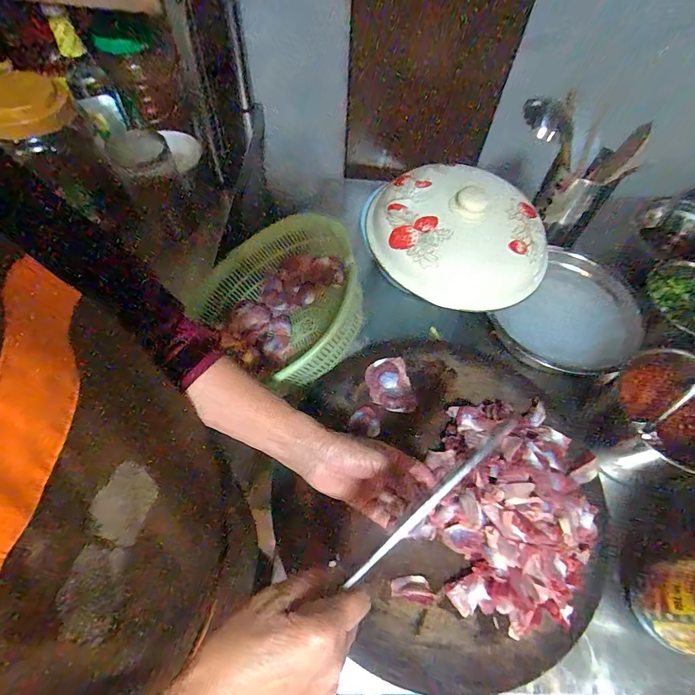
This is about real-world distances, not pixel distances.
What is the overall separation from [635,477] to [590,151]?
471 mm

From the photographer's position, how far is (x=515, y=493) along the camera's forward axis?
1.305 ft

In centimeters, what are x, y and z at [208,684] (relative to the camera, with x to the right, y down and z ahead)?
(-7.8, 18.8, 21.3)

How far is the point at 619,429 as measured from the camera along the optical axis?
20.08 inches

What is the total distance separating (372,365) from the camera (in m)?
0.523

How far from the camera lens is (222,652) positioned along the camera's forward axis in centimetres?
22.1

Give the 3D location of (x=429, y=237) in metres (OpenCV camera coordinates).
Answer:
(0.112, -0.148, 0.541)

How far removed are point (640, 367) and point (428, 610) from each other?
0.398 meters

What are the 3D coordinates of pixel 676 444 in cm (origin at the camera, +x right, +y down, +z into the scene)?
(41.4, 12.3, 48.1)

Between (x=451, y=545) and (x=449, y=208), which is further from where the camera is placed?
(x=449, y=208)

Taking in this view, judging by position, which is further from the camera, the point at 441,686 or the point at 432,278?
the point at 432,278

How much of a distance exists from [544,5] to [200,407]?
1.410 feet

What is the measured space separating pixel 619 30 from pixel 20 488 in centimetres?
54.9

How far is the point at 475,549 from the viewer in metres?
0.404

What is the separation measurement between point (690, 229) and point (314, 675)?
0.878 meters

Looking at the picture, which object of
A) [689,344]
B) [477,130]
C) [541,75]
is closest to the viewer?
[541,75]

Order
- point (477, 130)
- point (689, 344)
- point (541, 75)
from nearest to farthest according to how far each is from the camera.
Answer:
point (541, 75) → point (689, 344) → point (477, 130)

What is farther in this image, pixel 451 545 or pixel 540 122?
pixel 540 122

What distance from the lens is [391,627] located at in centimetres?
38.1

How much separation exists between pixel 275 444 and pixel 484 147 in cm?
52.6

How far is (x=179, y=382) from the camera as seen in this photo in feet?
1.150

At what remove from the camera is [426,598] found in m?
0.393

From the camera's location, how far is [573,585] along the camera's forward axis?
38.7 cm
